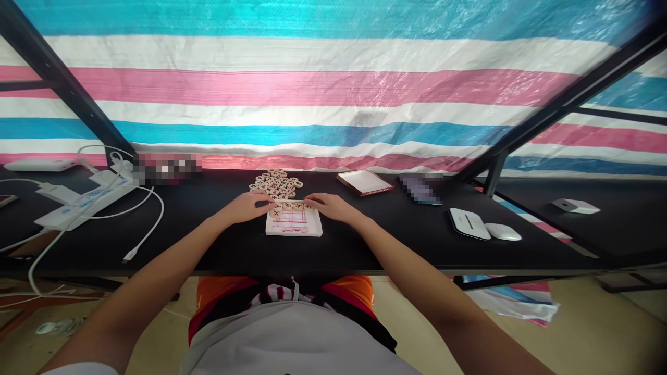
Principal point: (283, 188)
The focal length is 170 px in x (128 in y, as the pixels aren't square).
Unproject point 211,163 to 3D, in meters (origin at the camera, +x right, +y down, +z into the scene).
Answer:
(-0.241, -0.110, 0.554)

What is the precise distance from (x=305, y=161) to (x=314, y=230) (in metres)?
0.285

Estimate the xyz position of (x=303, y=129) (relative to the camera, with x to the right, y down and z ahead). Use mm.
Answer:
(51, -196, 415)

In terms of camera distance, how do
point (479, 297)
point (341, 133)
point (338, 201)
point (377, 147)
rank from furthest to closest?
point (479, 297), point (377, 147), point (341, 133), point (338, 201)

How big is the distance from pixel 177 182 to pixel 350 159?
0.567 m

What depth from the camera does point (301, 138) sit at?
1.485 feet

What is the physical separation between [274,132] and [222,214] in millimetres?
290

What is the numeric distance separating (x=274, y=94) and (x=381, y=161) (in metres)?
0.438

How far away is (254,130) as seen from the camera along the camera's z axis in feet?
1.357

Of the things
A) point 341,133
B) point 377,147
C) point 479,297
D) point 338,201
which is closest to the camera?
point 338,201

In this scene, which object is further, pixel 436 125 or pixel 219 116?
pixel 436 125

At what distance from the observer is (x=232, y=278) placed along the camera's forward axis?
41.1 centimetres

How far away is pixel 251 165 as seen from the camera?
0.558 meters

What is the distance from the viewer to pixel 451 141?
1.504ft

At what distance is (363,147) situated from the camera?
0.479 meters

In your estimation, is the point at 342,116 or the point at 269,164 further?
the point at 269,164

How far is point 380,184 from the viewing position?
1.662 ft

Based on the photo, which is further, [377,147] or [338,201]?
[377,147]

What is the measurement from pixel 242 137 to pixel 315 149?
8.11 inches

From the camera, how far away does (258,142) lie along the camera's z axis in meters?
0.458

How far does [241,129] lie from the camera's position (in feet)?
1.353

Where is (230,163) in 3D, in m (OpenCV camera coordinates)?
(-0.178, -0.110, 0.563)

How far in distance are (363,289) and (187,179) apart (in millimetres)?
650
